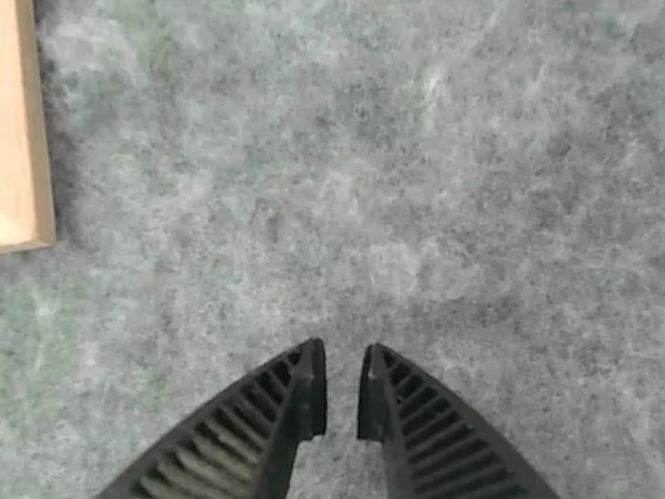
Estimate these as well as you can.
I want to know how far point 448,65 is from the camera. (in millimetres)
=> About 145 mm.
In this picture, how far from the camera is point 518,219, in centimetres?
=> Somewhere near 14.1 cm.
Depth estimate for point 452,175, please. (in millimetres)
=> Somewhere near 142 mm.
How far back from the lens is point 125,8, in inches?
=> 5.7 in or so.
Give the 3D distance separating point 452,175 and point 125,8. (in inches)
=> That's roughly 3.3 in.
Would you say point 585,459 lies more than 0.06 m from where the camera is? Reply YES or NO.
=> YES
